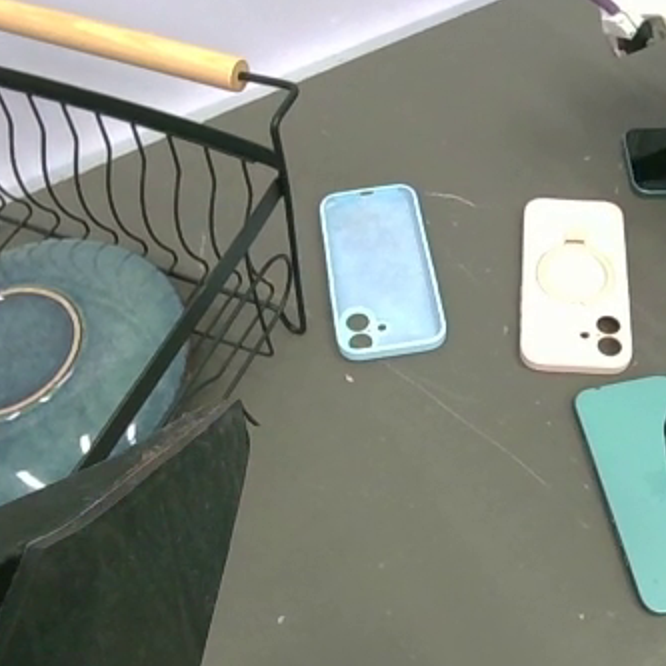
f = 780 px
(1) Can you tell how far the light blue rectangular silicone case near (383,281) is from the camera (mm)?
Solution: approx. 573mm
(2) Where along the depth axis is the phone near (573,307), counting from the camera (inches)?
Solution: approx. 21.7in
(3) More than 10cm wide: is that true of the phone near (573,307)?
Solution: no
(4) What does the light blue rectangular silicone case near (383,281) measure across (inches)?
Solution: approx. 3.0in
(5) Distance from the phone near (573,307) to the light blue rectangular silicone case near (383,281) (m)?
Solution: approx. 0.139m
